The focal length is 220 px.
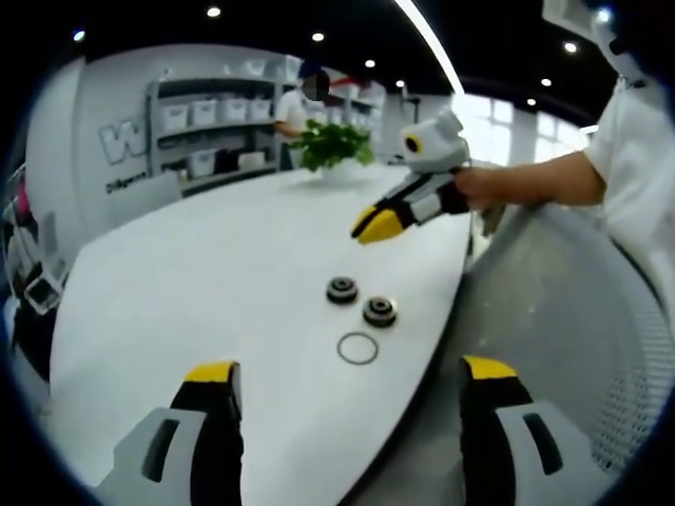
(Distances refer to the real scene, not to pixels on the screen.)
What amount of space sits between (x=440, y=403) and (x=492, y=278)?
210mm

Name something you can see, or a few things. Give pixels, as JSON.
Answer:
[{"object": "ring", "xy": [359, 348]}]

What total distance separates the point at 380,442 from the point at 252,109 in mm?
2604

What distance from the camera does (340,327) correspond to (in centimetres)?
26.1

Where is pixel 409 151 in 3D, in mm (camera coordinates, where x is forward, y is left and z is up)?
(252, -82, 136)

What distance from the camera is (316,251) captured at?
16.72 inches

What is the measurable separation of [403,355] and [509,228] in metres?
0.274

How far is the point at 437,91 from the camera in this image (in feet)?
12.082

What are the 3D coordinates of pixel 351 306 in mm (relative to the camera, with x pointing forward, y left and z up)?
(293, -9, -62)

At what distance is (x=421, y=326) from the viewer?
0.261 m

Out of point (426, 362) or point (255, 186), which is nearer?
point (426, 362)

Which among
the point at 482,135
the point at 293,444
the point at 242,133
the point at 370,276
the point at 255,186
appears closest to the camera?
the point at 293,444

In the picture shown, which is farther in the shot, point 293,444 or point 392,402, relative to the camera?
point 392,402

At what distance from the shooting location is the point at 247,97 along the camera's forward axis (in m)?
2.063

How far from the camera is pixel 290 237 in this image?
474mm

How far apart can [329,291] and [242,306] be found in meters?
0.125

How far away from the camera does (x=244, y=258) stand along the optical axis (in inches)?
15.55

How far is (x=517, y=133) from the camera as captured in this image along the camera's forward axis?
304.9cm
